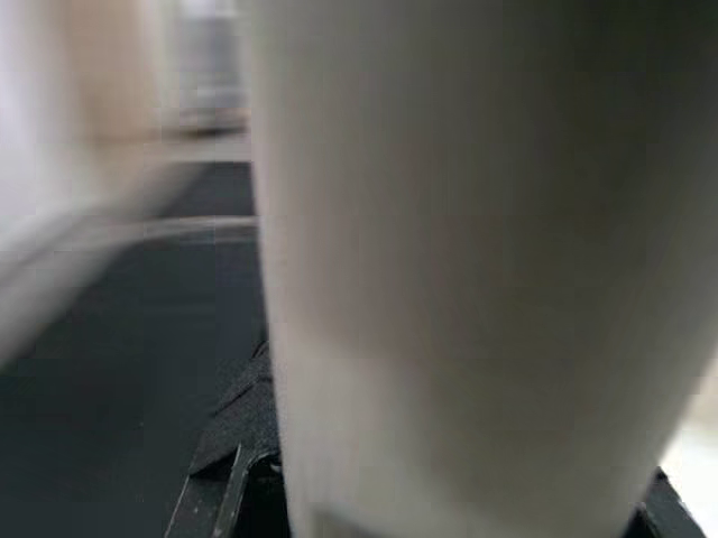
depth to the spot at x=488, y=263 - 1.8 in.
range to the spot at x=321, y=316 - 2.2 in.
the spot at x=535, y=401 distance from viewpoint - 2.1 in.
far object the spot at x=577, y=29 vs the spot at x=465, y=494 - The spot at x=465, y=494.
the spot at x=485, y=225 camera distance - 1.8 in.
